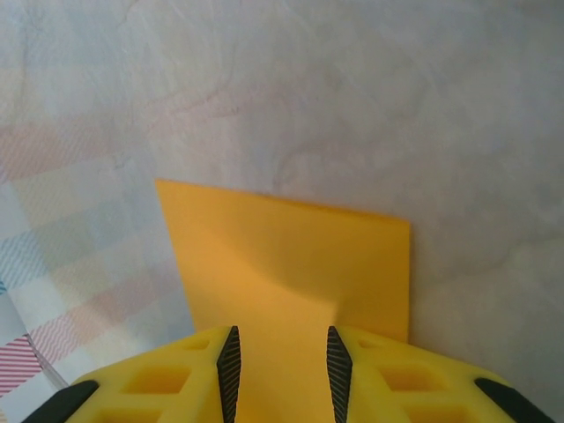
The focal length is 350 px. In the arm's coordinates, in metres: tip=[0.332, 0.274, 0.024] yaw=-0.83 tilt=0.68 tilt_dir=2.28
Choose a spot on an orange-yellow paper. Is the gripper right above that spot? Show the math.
Orange-yellow paper: pixel (280, 269)
Going straight down, the gripper lands at: (309, 318)
Error right in the image ≈ -0.010 m
Error up in the image ≈ 0.013 m
Image right, in the arm's axes = (cos(yaw), sin(yaw)) = (cos(-0.83), sin(-0.83)) = (0.675, -0.738)
Image up, in the arm's axes = (-sin(yaw), cos(yaw)) = (0.738, 0.675)
Move = error right × image right + error up × image up = -0.010 × (0.675, -0.738) + 0.013 × (0.738, 0.675) = (0.003, 0.016) m
New position = tip + move = (0.332, 0.274) + (0.003, 0.016) = (0.335, 0.290) m
Length of the move = √(0.003² + 0.016²) = 0.016 m
Lined up (within 0.02 m)? 0.016 < 0.02, so yes
